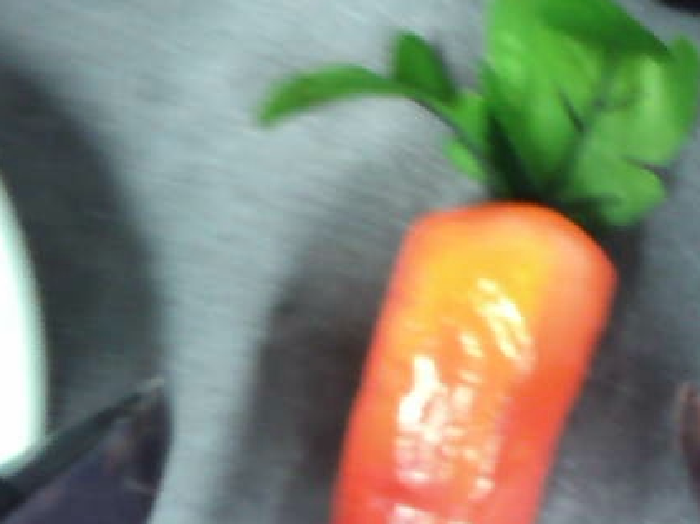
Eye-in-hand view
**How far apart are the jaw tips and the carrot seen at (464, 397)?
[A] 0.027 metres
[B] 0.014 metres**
B

